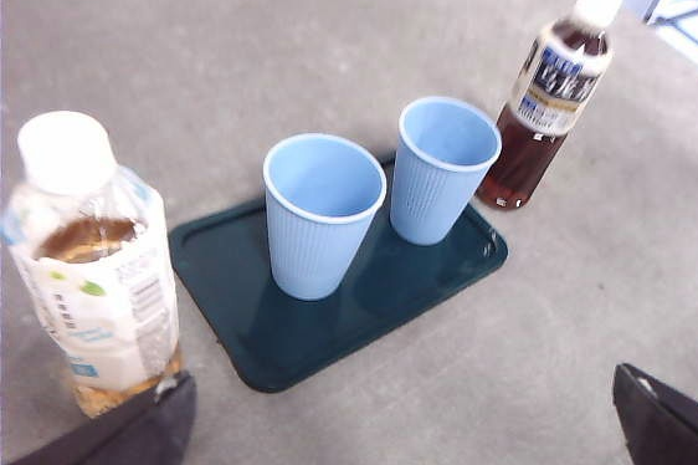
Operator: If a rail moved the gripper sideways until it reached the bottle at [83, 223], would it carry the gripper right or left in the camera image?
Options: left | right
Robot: left
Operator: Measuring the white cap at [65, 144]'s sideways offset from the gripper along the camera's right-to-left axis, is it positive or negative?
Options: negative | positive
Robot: positive
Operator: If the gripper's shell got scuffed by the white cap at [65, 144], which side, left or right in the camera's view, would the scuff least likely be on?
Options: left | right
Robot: right
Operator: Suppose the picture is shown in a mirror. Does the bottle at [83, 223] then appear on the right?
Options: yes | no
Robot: yes
